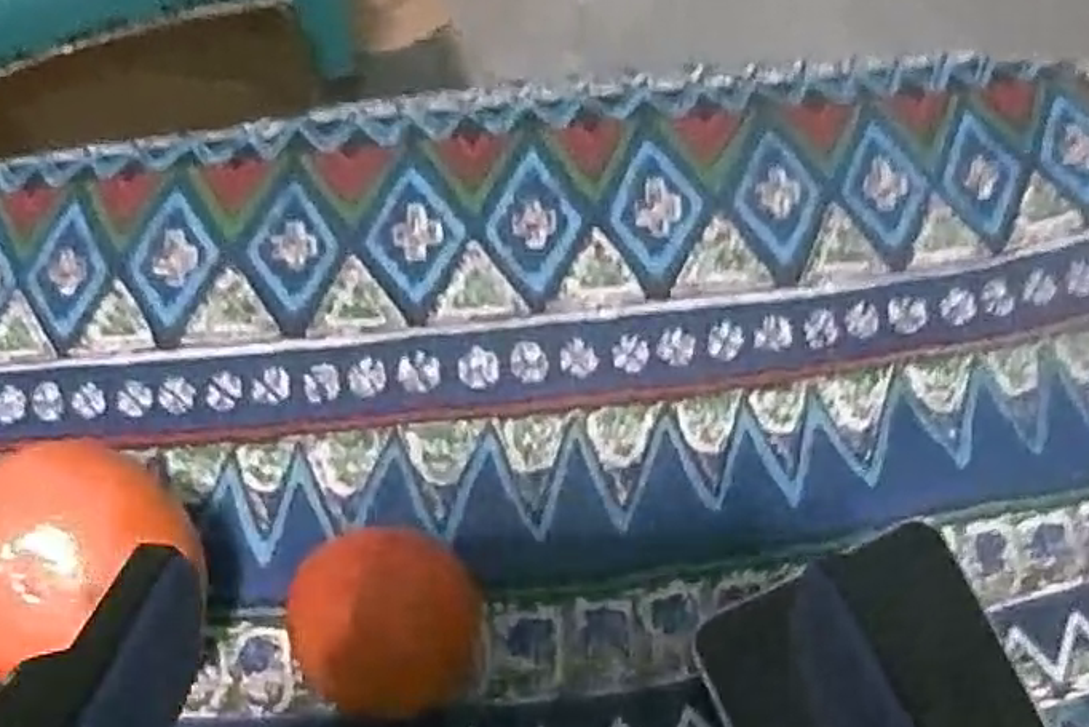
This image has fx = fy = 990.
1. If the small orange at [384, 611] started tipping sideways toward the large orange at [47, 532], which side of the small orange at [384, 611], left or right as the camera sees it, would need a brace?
Left
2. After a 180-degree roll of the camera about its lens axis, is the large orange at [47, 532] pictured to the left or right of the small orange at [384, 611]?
Right
